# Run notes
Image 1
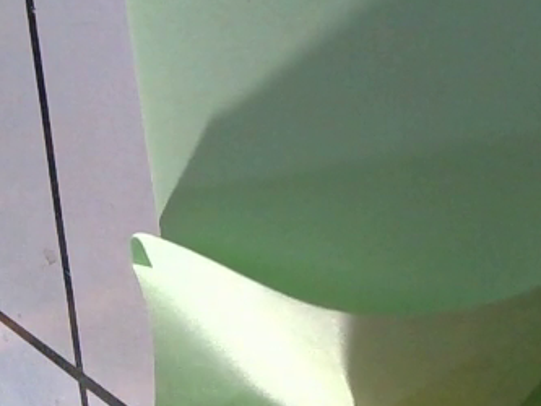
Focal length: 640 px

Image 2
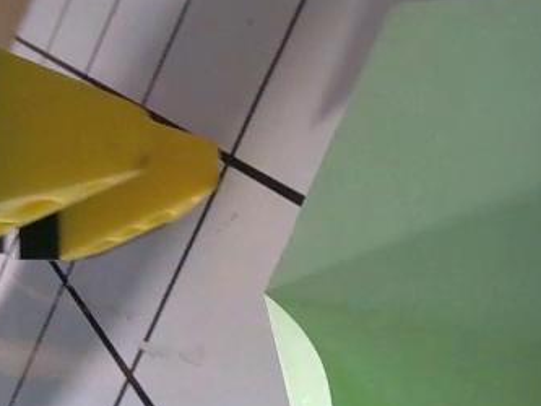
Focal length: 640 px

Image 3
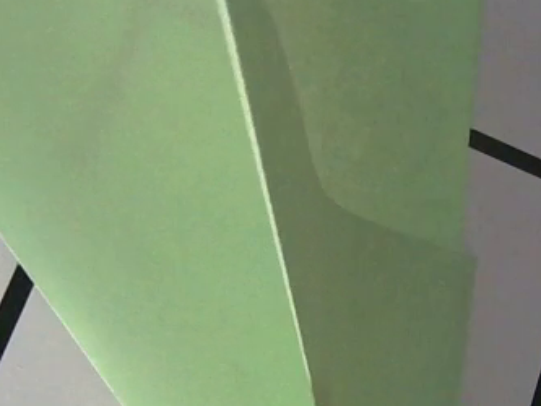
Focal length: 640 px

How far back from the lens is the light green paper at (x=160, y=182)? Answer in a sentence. It's about 12.0 cm away.
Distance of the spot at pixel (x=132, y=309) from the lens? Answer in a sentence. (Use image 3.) I'd say 11.6 cm.
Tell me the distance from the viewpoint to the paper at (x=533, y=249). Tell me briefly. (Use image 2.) Estimated at 14.5 cm.
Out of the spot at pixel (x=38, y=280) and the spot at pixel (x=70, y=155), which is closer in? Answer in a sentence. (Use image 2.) That would be the spot at pixel (x=70, y=155).
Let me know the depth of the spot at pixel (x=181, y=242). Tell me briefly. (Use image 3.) Looks like 11.9 cm.
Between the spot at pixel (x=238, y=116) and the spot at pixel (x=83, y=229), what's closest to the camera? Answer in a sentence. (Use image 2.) It looks like the spot at pixel (x=83, y=229) is nearer.
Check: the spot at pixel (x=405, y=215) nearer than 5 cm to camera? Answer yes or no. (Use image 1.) No.
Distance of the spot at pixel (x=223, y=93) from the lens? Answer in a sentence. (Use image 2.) The spot at pixel (x=223, y=93) sits about 28.3 cm away.
